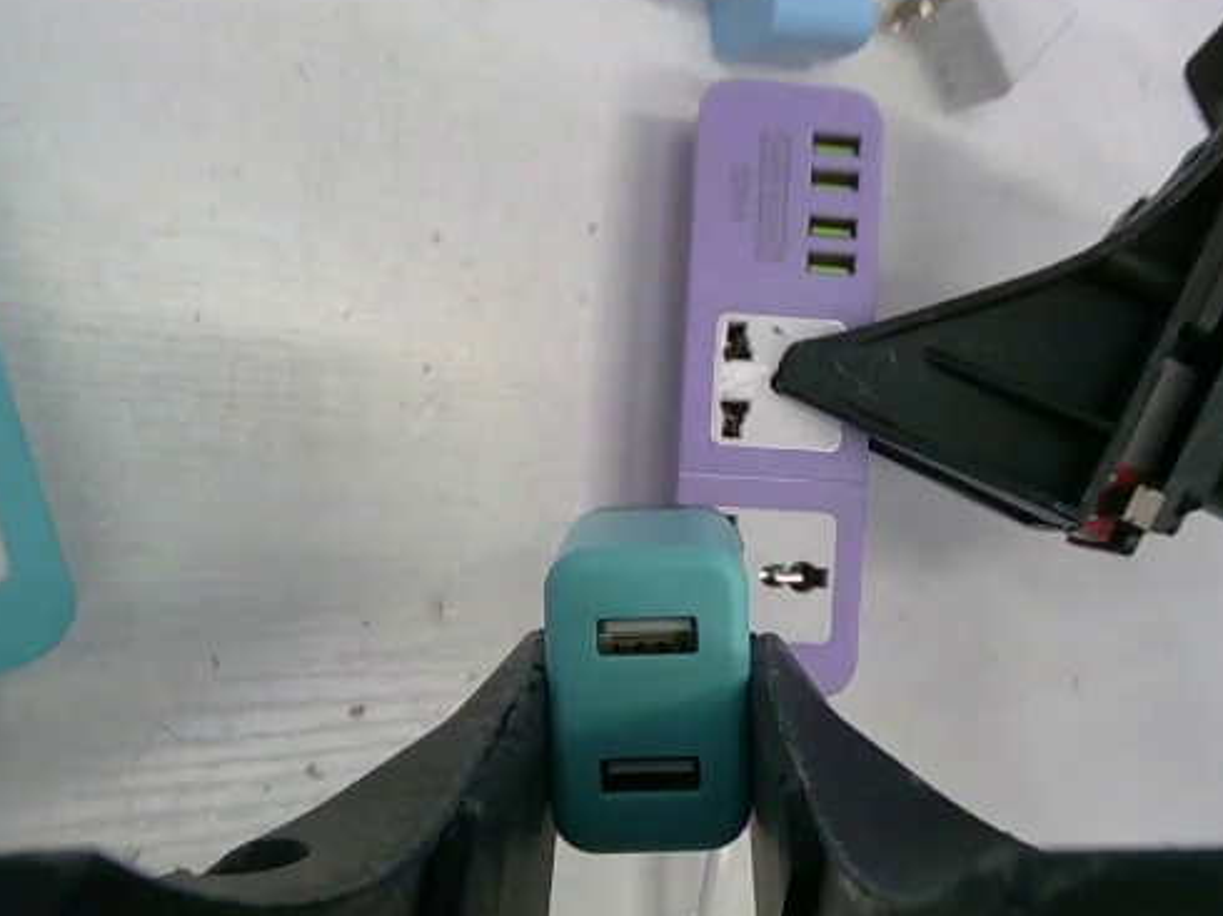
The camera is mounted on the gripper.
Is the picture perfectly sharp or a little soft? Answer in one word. Soft
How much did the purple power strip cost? Can't tell from the photo.
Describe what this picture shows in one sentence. A black gripper holds a teal block with two USB ports above a pale surface, while another black gripper finger touches a purple power strip.
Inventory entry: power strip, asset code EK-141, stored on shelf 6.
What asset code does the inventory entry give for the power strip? The asset code is EK-141.
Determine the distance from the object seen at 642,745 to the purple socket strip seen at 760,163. 17.5 centimetres
